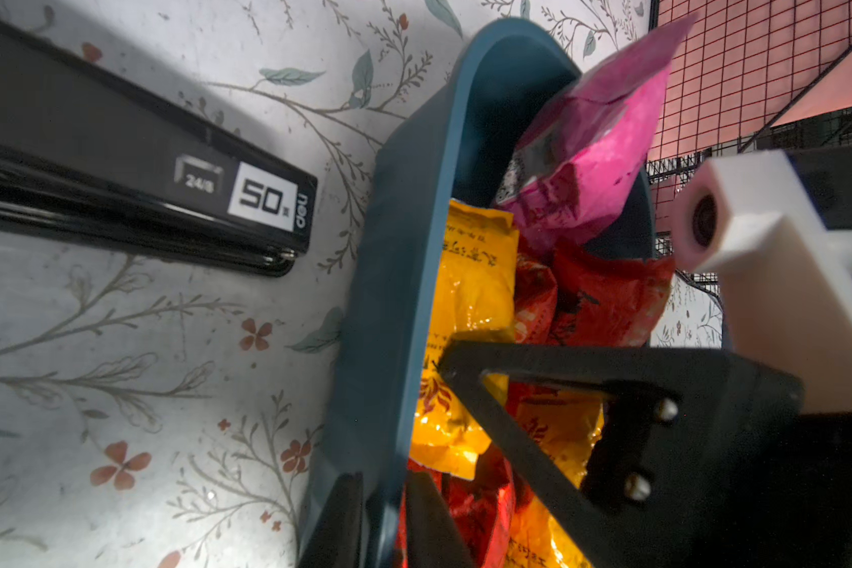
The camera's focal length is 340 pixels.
(1) For the pink tea bag seen at (x=584, y=144) to reach the orange-yellow tea bag seen at (x=473, y=313), which vertical direction in the image does it need to move?
Solution: down
(2) Is the width of the pink tea bag seen at (x=584, y=144) smaller than 30 mm? Write 1 for yes and 0 for no.
Solution: 0
